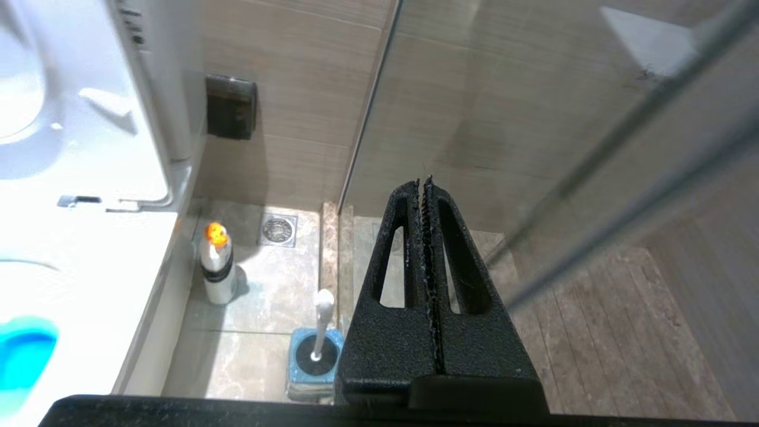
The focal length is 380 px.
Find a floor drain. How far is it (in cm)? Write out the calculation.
Position in the image: (277, 224)
Edges: (261, 228), (294, 231)
Span in the image = √((294 − 261)² + (231 − 228)²) = 33 px
Actual span ≈ 9.2 cm
Distance = focal length × actual span ÷ span in the image = 380 × 9.2 ÷ 33 = 105.9 cm
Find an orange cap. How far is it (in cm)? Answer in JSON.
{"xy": [217, 236], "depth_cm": 70.9}
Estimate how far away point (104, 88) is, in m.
0.406
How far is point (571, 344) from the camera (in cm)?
108.4
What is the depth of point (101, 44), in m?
0.377
